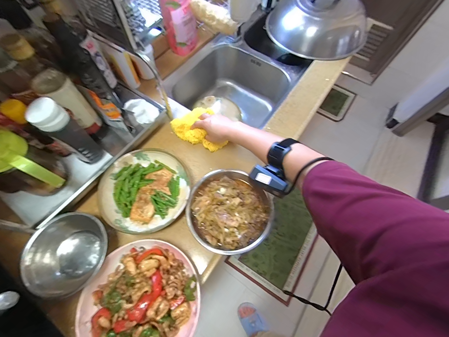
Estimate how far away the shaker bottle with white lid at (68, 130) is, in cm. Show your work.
Edges: (29, 104), (102, 156)
Real size ≈ 18.6 cm
Apparent size = sqrt((102 - 29)^2 + (156 - 104)^2) = 90 px
Focal length ≈ 200 px
Depth = focal length * real size / apparent size = 200 * 18.6 / 90 = 41.3 cm
